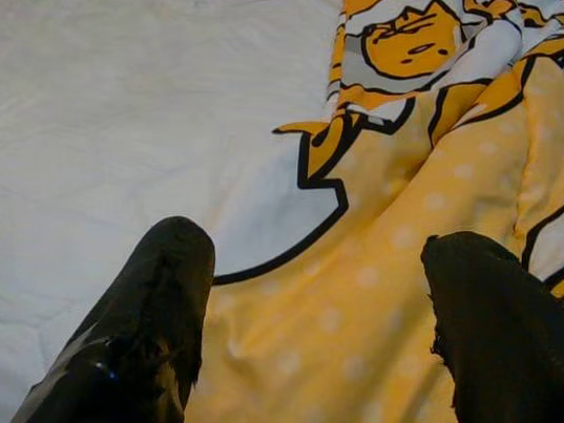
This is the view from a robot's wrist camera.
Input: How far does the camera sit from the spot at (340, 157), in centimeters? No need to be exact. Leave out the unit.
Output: 25
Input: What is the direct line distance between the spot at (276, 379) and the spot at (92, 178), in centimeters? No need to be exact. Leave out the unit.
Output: 26
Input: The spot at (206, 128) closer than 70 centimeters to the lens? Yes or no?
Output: Yes.
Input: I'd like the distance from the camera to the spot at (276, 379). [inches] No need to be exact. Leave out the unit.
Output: 8
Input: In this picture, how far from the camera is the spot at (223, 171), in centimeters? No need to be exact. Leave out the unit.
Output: 35
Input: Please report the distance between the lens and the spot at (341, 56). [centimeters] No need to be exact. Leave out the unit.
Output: 46
